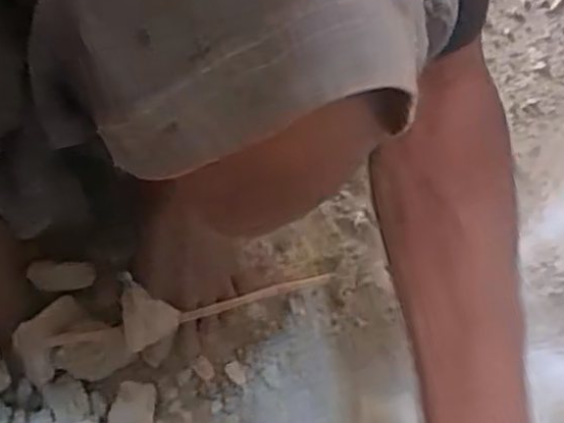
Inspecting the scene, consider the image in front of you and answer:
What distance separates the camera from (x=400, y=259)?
358 mm

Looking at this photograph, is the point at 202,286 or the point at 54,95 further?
the point at 202,286

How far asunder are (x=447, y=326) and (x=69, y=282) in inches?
13.56

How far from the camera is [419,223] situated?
353 millimetres

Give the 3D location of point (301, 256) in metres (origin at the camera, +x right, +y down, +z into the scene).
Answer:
(0.016, 0.040, 0.621)

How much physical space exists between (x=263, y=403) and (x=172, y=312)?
0.334ft

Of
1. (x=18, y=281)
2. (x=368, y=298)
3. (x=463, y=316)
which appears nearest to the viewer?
(x=463, y=316)

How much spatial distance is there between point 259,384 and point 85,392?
0.14 meters

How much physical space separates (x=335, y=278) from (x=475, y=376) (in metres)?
0.29

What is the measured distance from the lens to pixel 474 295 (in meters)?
0.33

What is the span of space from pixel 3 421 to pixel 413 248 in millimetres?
323

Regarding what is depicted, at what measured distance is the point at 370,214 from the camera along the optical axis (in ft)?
2.09

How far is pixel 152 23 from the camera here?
0.16 m

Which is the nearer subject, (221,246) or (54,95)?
(54,95)

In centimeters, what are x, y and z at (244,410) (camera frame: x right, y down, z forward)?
(-3.0, 15.5, 54.6)

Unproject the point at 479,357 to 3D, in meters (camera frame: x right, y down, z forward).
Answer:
(0.087, 0.065, 0.321)

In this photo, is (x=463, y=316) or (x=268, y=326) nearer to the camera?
(x=463, y=316)

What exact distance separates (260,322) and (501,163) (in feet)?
0.92

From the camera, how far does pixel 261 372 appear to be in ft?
1.84

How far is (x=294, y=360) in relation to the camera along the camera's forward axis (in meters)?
0.57

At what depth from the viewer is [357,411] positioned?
56.3 centimetres

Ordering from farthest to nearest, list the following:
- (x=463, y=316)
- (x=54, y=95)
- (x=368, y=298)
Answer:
(x=368, y=298)
(x=463, y=316)
(x=54, y=95)

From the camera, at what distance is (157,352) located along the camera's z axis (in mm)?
556
